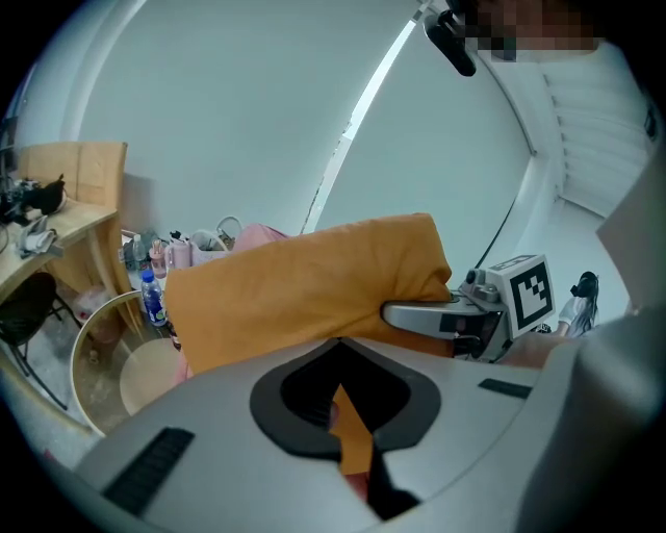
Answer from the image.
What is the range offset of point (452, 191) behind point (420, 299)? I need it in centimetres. 60.2
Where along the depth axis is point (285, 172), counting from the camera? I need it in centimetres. 65.7
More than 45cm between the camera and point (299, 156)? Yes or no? yes
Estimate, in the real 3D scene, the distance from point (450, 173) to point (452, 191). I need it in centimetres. 10.7
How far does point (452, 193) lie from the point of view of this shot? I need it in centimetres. 76.3
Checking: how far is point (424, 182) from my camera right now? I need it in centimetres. 72.1
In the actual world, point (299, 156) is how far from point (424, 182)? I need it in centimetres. 65.1
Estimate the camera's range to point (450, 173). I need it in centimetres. 70.2
